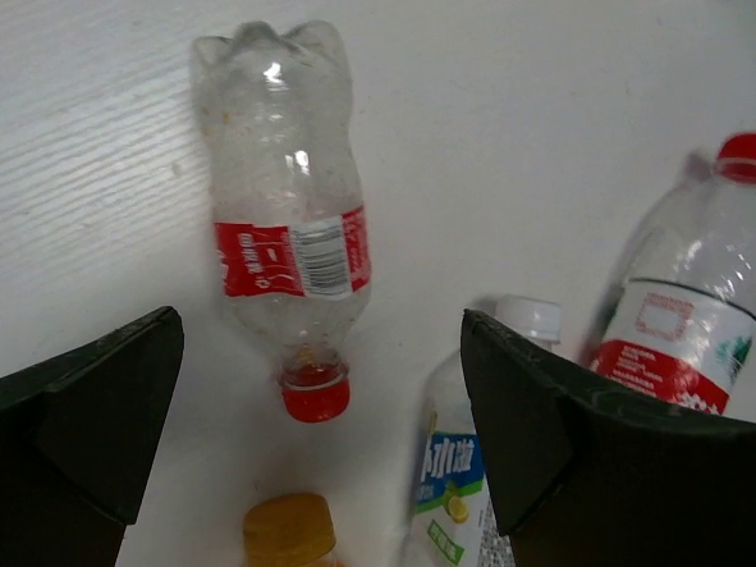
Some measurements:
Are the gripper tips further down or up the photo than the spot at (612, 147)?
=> down
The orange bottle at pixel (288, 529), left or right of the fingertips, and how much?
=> 15 mm left
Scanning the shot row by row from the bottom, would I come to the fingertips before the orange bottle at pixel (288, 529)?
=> no
